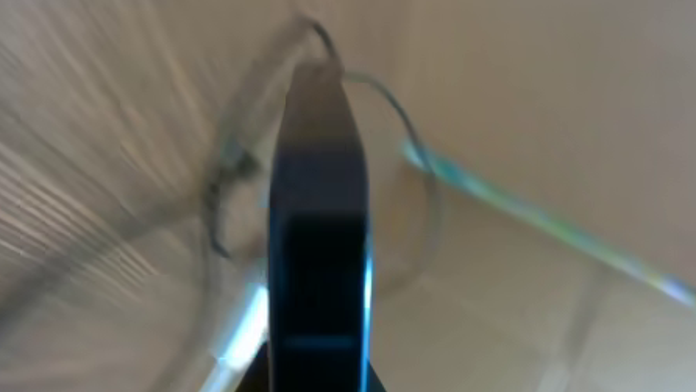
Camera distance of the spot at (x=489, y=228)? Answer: It's roughly 103.4 cm from the lens.
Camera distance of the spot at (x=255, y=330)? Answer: It's roughly 54.9 cm from the lens.
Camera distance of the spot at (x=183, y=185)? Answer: It's roughly 31.4 cm from the lens.
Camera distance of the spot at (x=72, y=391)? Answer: It's roughly 31.0 cm from the lens.
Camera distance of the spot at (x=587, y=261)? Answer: It's roughly 100.9 cm from the lens.
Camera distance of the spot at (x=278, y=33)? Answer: It's roughly 33.4 cm from the lens.
